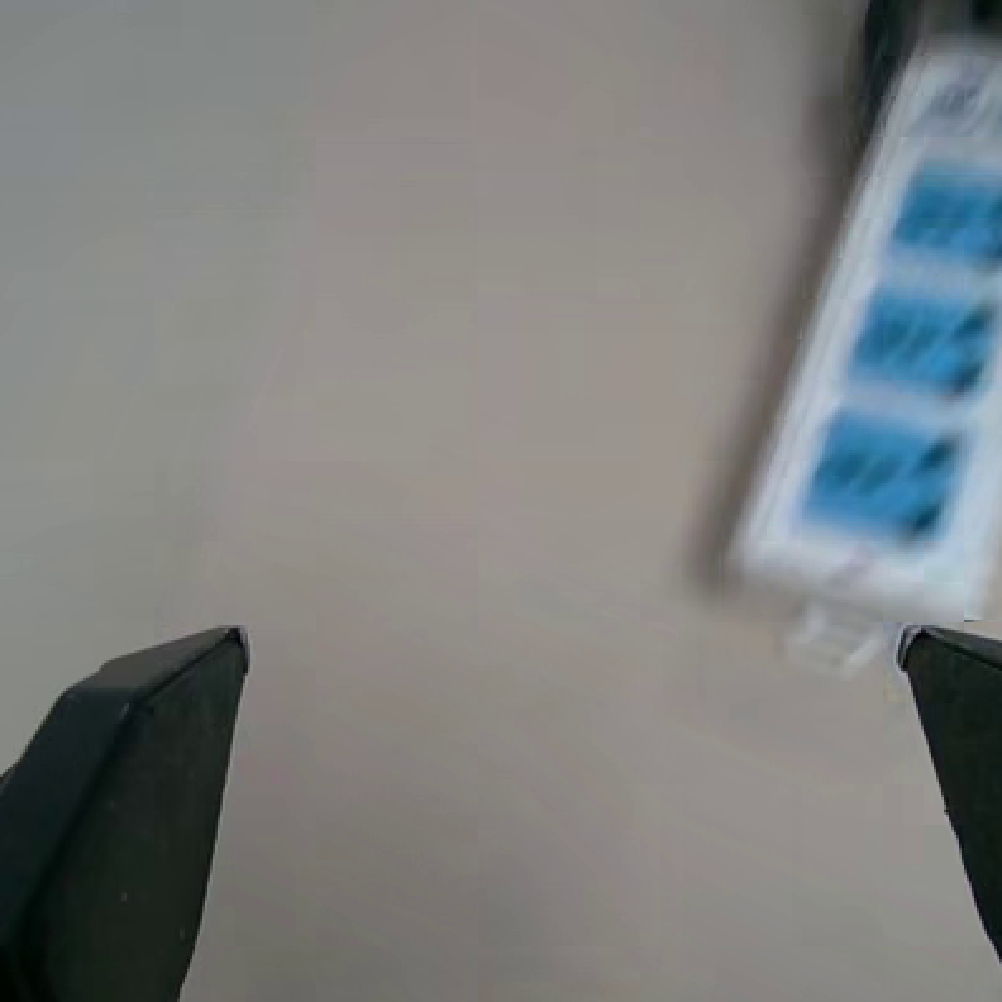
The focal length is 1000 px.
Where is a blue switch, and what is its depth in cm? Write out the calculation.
Location: (886, 479)
Opposite edges: (818, 464), (953, 496)
Apparent size = sqrt((953 - 818)^2 + (496 - 464)^2) = 139 px
True size ≈ 3.2 cm
Distance from the camera = focal length * true size / apparent size = 1000 * 3.2 / 139 = 23.0 cm
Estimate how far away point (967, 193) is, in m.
0.271
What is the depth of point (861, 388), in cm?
25.6
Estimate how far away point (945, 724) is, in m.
0.096
